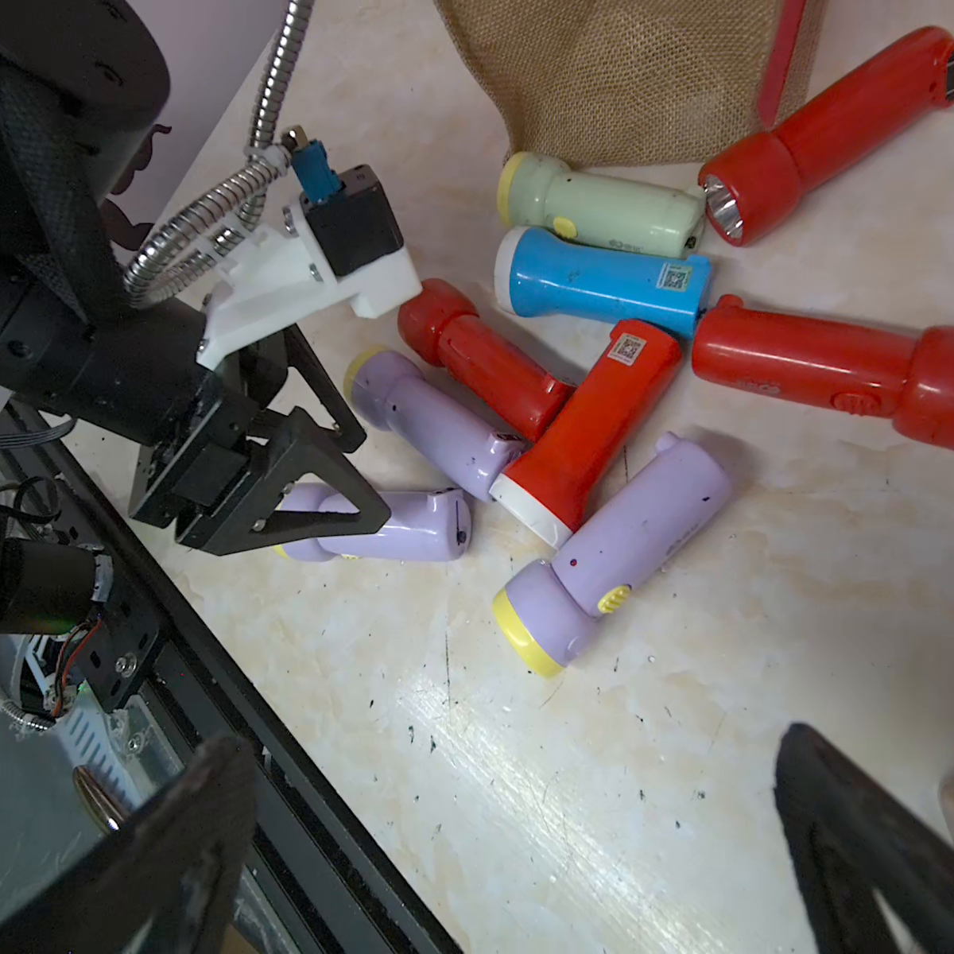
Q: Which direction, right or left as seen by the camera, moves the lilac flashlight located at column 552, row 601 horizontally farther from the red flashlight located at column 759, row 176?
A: Left.
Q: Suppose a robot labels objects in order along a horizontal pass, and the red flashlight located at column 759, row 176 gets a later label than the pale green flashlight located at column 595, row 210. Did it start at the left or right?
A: Left.
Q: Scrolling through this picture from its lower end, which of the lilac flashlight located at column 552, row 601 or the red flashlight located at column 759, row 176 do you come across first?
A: The lilac flashlight.
